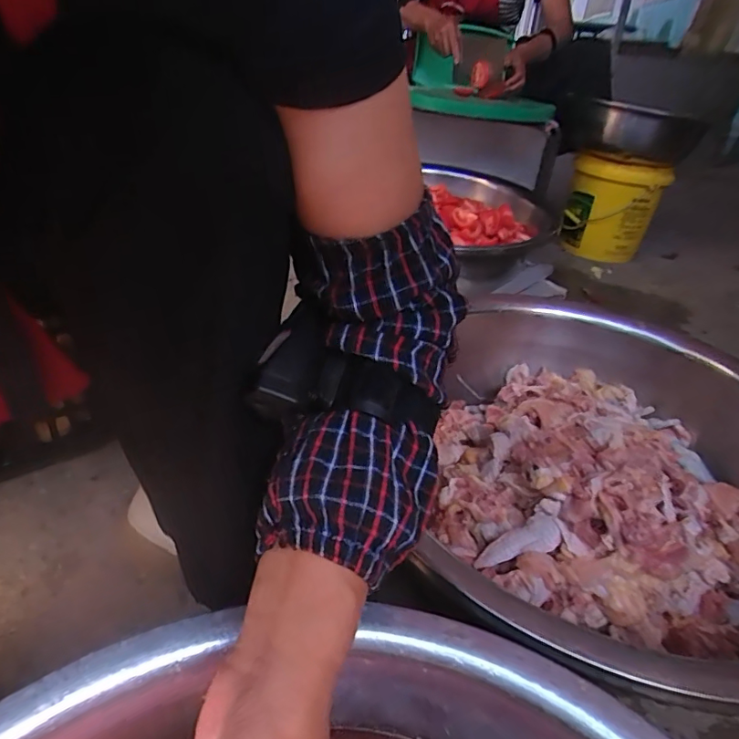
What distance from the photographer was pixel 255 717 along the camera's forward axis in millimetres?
204

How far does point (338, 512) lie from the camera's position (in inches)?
9.78

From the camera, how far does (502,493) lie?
0.58 metres

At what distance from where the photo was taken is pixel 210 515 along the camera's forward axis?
1.236ft

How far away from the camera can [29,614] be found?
1.595ft

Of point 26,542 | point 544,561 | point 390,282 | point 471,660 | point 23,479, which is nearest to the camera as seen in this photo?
point 390,282

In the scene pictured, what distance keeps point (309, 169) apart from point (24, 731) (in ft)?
1.06

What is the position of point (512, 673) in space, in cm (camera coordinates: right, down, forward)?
(9.0, 19.2, 32.2)

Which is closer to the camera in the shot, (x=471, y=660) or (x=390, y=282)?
(x=390, y=282)

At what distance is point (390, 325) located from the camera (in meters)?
0.29

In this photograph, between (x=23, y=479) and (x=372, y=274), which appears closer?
(x=372, y=274)

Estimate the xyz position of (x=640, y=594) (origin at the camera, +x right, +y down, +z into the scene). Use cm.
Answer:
(25.8, 21.5, 48.6)

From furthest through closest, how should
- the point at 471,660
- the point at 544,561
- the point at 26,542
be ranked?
the point at 26,542
the point at 544,561
the point at 471,660

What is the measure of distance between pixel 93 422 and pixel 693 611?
2.382 feet

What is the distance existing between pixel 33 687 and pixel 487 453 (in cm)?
48.4

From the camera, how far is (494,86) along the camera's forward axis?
1.29 meters

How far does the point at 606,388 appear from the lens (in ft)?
2.55

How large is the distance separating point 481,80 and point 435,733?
140.2 centimetres

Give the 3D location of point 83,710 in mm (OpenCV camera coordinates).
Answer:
(-160, 190, 285)

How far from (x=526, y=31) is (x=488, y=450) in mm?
1541

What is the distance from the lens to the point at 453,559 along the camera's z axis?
38.6cm

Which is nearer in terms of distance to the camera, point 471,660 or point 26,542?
point 471,660

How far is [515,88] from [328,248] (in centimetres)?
135.1
